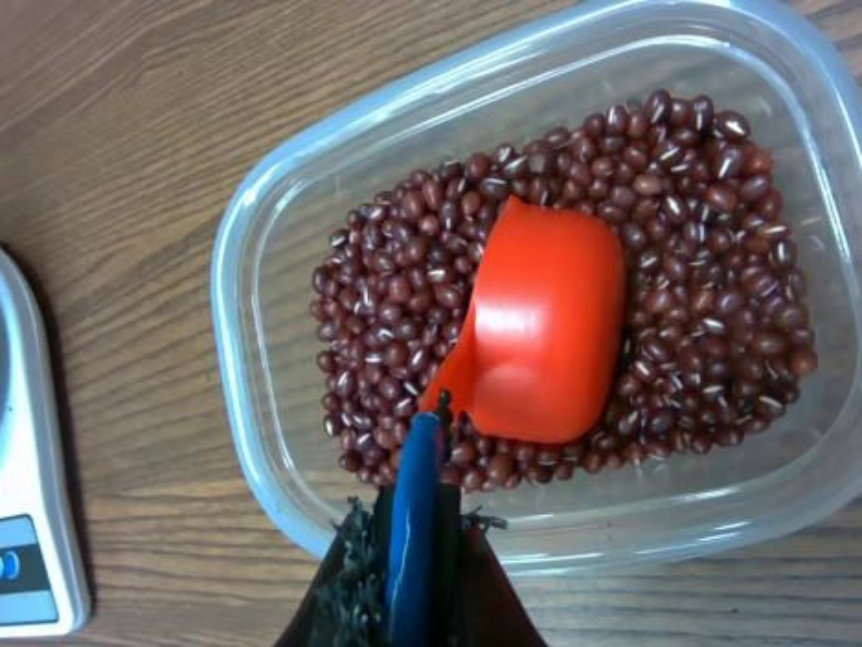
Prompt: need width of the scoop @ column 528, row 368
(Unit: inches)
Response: It measures about 1.5 inches.

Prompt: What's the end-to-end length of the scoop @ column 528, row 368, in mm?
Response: It's 60 millimetres long.

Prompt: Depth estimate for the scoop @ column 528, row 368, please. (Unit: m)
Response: That's 0.142 metres.

